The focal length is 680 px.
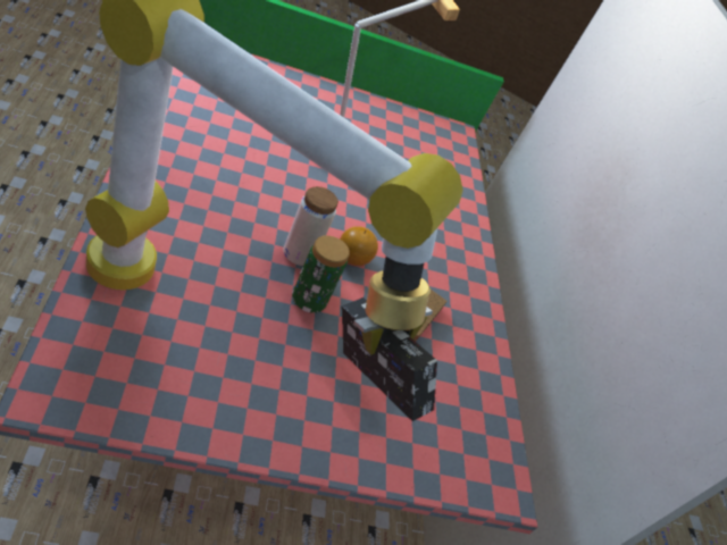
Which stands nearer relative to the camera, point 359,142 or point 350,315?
point 359,142

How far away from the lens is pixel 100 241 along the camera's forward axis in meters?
1.10

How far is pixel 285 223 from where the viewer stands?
1.33m

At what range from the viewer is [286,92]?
78.6 cm

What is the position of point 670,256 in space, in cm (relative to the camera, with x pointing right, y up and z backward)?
(51.1, 2.7, -113.8)

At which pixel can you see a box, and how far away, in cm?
[392, 363], 86.9 cm

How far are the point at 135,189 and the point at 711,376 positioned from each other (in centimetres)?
86.9

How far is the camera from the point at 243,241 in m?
1.26

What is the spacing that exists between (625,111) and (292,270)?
0.75m

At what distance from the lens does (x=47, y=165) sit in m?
2.23

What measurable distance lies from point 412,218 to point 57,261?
1547mm

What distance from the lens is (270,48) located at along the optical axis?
1.68 meters

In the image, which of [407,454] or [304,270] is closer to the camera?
[407,454]

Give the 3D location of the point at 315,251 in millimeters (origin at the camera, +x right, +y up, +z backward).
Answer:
(-79, 34, -1108)

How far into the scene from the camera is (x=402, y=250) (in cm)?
80.9

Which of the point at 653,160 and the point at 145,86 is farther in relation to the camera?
the point at 653,160

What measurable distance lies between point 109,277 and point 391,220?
0.52m

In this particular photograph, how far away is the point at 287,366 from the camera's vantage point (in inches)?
43.44

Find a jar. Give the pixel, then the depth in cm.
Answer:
(310, 223), 118.1 cm
